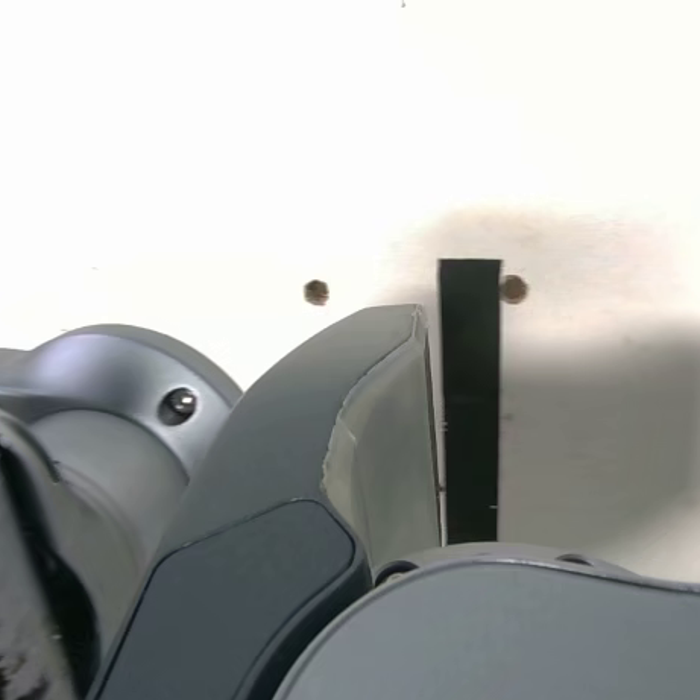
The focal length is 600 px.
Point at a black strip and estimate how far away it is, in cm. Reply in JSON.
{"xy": [469, 281], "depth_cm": 19.0}
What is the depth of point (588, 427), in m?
0.205
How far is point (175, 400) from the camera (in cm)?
20.1
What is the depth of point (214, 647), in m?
0.060
